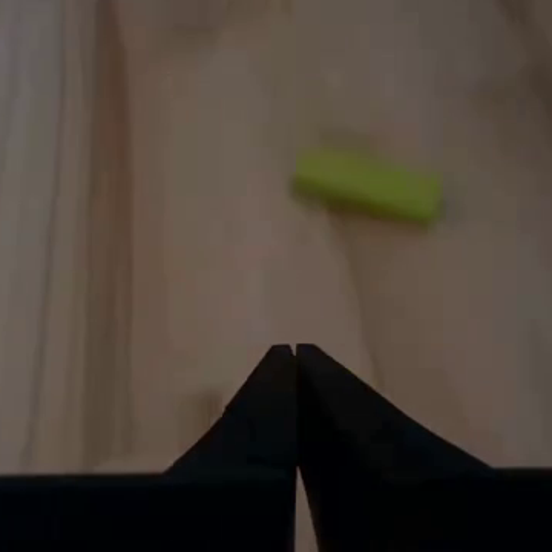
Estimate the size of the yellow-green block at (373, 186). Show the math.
Real size ≈ 7.4 cm
Opposite edges: (298, 165), (438, 204)
Size in the image = √((438 - 298)² + (204 - 165)²) = 145 px
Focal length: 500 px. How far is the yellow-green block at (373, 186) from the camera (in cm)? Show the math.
Depth = focal length × real size / size in the image = 500 × 7.4 / 145 = 25.5 cm
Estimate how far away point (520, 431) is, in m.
0.203
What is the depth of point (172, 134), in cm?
31.0
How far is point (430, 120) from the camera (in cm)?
28.3
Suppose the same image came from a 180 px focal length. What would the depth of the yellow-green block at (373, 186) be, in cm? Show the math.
Depth = focal length × real size / size in the image = 180 × 7.4 / 145 = 9.2 cm
